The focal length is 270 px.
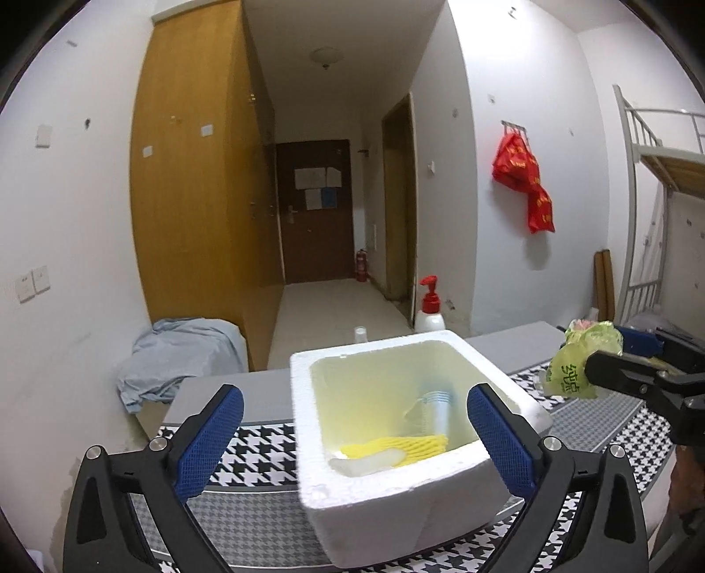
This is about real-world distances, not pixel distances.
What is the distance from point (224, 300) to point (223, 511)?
1.218 m

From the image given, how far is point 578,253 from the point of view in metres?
1.491

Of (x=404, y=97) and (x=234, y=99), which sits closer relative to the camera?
(x=234, y=99)

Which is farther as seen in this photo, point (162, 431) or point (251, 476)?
point (162, 431)

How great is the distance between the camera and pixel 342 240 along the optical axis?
380.1cm

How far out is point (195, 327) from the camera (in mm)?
1204

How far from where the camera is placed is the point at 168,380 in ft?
2.825

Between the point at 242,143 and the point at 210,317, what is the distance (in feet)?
3.562

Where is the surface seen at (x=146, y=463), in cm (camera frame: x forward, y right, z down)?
(5.2, -6.1, 4.6)

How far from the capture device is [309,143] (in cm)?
324.2

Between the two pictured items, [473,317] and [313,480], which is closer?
[313,480]

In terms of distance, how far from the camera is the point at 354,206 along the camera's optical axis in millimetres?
3665

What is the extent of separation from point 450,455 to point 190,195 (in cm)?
142.3

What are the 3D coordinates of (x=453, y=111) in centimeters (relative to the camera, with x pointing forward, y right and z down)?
(123.0, 59.1, -116.6)

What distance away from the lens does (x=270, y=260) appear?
260.7 centimetres

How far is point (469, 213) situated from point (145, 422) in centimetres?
195.2

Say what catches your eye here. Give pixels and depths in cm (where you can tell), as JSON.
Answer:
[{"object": "clear plastic cup", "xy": [435, 405]}, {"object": "small white cup", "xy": [360, 334], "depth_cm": 38.6}, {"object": "yellow foam net", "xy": [396, 445]}]

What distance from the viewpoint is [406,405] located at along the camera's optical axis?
0.298m
